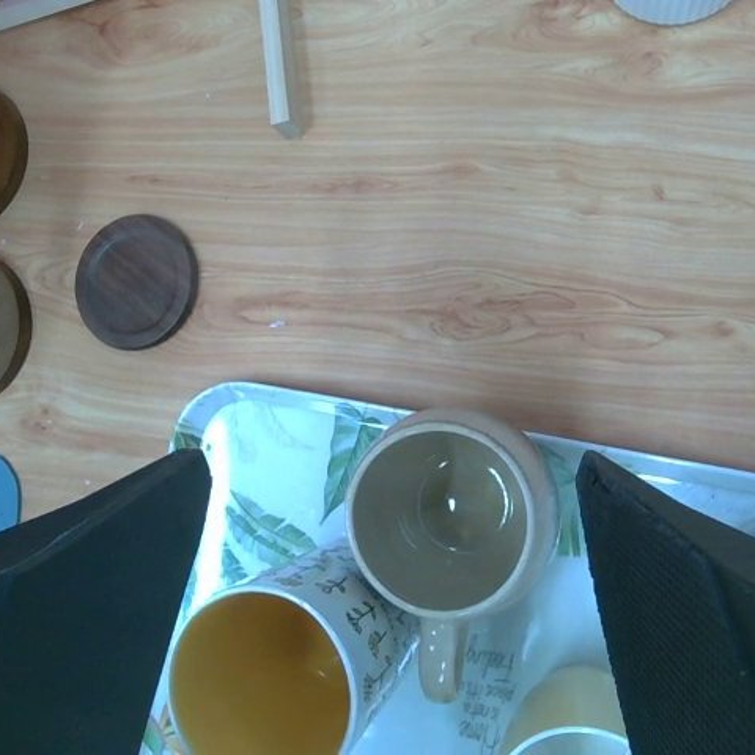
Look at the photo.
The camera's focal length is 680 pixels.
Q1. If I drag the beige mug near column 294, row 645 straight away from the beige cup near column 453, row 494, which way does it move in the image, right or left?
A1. Left.

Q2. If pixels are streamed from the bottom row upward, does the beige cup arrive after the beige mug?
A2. Yes.

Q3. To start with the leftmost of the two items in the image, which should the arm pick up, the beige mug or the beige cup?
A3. The beige mug.

